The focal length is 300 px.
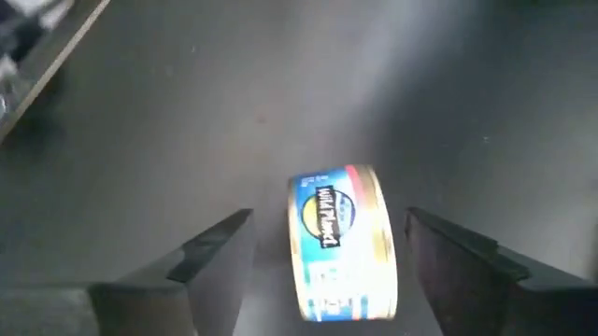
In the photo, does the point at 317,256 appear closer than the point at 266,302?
Yes

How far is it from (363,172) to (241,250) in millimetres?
72

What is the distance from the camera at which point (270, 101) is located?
0.766 ft

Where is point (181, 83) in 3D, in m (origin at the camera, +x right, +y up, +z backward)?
(-0.095, 0.066, -0.234)

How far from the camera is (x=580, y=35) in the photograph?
25.9cm

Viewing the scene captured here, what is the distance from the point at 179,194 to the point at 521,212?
24.9cm

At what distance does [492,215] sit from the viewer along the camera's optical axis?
22.1cm

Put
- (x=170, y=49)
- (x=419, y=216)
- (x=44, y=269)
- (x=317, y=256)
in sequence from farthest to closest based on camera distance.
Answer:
(x=170, y=49) > (x=44, y=269) > (x=317, y=256) > (x=419, y=216)

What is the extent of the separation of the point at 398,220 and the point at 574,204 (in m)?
0.14

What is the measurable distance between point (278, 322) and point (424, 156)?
0.16 metres

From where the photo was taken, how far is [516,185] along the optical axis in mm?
227

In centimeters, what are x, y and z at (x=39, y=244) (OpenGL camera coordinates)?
(-18.0, -5.1, -20.4)

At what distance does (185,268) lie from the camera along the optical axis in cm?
6.4

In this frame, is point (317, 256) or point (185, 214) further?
point (185, 214)

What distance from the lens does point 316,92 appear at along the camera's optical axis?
0.24 m

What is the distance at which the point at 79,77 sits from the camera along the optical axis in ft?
0.76

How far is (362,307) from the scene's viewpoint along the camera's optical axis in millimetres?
125

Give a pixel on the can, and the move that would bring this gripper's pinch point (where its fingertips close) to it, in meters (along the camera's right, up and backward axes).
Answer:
(341, 237), offset (0.004, -0.009, -0.014)
